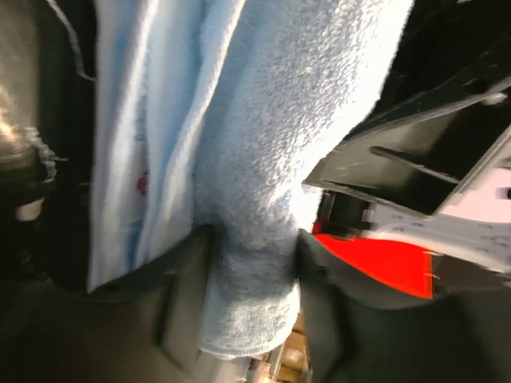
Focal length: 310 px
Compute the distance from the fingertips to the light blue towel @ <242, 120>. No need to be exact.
6 centimeters
